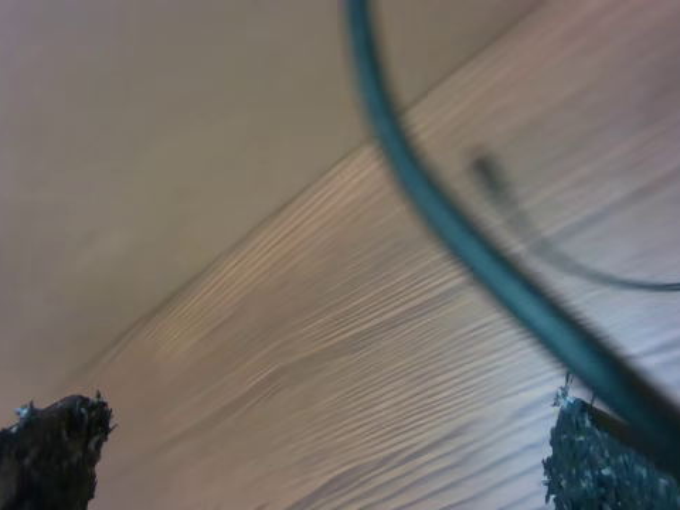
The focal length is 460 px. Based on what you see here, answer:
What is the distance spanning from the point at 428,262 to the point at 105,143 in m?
0.27

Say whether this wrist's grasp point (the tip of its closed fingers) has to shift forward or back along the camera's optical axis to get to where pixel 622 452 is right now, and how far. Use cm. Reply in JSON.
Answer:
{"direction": "back", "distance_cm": 2.0}

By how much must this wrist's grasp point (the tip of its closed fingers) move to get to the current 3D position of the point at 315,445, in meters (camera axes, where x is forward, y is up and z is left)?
(0.274, -0.118, 0.018)

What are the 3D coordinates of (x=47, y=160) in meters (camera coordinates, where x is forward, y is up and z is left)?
(0.354, 0.074, 0.229)

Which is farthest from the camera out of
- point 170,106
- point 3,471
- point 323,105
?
point 323,105

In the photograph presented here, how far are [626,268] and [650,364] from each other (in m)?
0.05

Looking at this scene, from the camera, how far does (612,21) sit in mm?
309

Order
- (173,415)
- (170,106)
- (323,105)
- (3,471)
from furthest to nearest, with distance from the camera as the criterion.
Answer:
(173,415) → (323,105) → (170,106) → (3,471)

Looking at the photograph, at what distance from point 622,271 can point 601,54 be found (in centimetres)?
15.0

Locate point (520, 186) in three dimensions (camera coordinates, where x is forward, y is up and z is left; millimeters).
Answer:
(318, 48, -125)

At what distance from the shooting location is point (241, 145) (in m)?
0.39

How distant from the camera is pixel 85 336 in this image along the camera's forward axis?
0.58 m

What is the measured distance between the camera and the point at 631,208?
27.2 centimetres

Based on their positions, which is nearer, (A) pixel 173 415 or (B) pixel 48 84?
(B) pixel 48 84

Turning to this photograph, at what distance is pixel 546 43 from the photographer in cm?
33.5

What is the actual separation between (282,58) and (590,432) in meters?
0.32

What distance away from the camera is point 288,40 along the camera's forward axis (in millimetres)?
320

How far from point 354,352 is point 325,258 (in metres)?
0.09

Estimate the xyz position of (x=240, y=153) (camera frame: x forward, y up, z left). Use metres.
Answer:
(0.395, 0.087, 0.086)

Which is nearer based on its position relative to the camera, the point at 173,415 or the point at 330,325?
the point at 330,325

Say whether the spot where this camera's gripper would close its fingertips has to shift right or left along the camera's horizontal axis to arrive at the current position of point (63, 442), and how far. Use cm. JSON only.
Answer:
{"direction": "left", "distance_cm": 4.7}

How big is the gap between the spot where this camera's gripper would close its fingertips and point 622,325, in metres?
0.23

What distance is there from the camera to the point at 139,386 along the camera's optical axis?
54.9 cm

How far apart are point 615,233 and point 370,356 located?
7.38 inches

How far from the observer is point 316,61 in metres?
0.34

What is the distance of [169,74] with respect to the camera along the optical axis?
31.9cm

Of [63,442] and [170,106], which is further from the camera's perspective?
[170,106]
